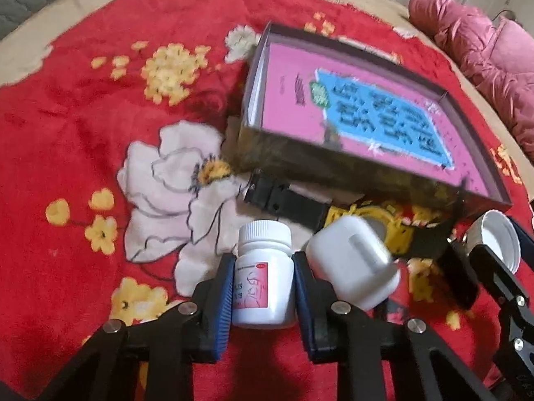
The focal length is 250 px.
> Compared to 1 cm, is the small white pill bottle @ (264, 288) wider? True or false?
True
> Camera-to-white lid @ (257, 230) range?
~11.0 cm
